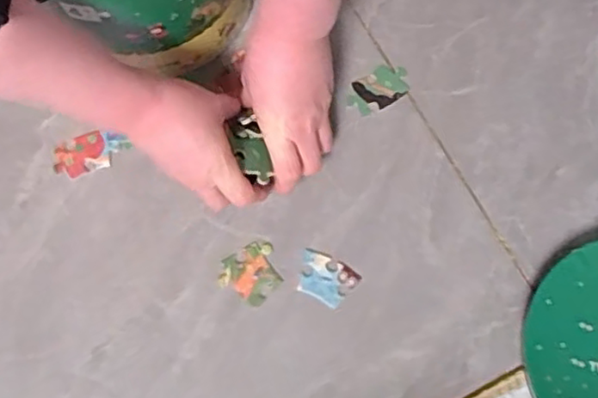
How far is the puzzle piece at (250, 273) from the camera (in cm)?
53.4
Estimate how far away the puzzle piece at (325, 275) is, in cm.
53.1
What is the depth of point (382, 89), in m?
0.576
